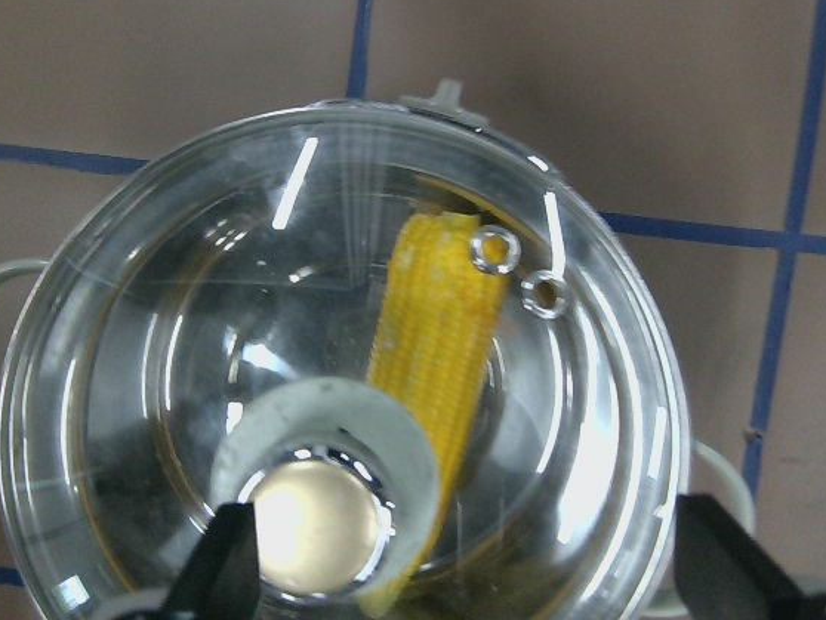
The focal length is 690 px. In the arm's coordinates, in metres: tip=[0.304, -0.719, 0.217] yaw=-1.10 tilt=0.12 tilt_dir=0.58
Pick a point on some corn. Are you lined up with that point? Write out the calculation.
Corn: at (441, 302)
Where the gripper would land: (446, 411)
Offset right in the image: about -0.001 m
Offset up in the image: about 0.046 m
Image right, in the arm's axes = (cos(yaw), sin(yaw)) = (cos(-1.10), sin(-1.10)) = (0.454, -0.891)
Image up, in the arm's axes = (-sin(yaw), cos(yaw)) = (0.891, 0.454)
Move = offset right * image right + offset up * image up = -0.001 * (0.454, -0.891) + 0.046 * (0.891, 0.454) = (0.041, 0.022) m
Target = tip + move = (0.304, -0.719) + (0.041, 0.022) = (0.345, -0.697) m
Length of the move = sqrt(0.041^2 + 0.022^2) = 0.047 m
Lined up (within 0.02 m)? 0.047 >= 0.02, so no
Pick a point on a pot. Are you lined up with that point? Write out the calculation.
Pot: at (194, 360)
Where the gripper would land: (446, 411)
Offset right in the image: about -0.113 m
Offset up in the image: about 0.020 m
Image right, in the arm's axes = (cos(yaw), sin(yaw)) = (cos(-1.10), sin(-1.10)) = (0.454, -0.891)
Image up, in the arm's axes = (-sin(yaw), cos(yaw)) = (0.891, 0.454)
Move = offset right * image right + offset up * image up = -0.113 * (0.454, -0.891) + 0.020 * (0.891, 0.454) = (-0.033, 0.110) m
Target = tip + move = (0.304, -0.719) + (-0.033, 0.110) = (0.271, -0.609) m
Length of the move = sqrt((-0.033)^2 + 0.110^2) = 0.115 m
Lined up (within 0.02 m)? 0.115 >= 0.02, so no
